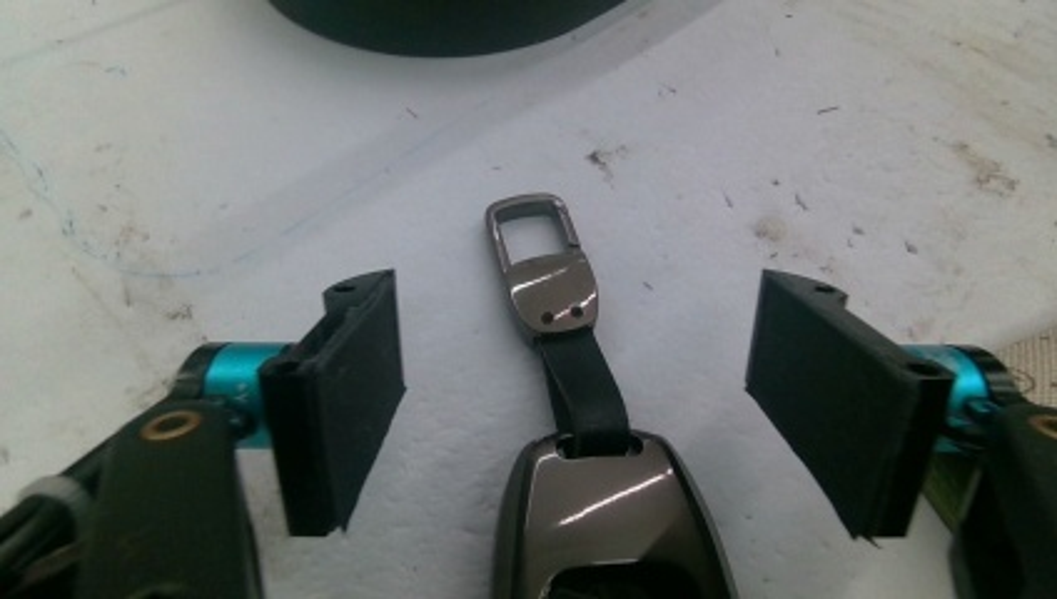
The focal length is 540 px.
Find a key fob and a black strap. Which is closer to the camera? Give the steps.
Key fob: at (607, 535), depth ≈ 8.8 cm
Black strap: at (582, 385), depth ≈ 10.8 cm
Comparison: 8.8 < 10.8
Closer: key fob
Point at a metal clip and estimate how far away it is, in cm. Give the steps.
Location: (552, 285)
Endpoints: (503, 277), (579, 252)
Size in pixels = √((579 − 503)² + (277 − 252)²) = 80 px
True size ≈ 2.0 cm
Depth = focal length × true size / size in pixels = 540 × 2.0 / 80 = 13.5 cm
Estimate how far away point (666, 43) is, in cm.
18.9
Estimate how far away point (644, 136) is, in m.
0.164
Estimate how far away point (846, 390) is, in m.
0.073
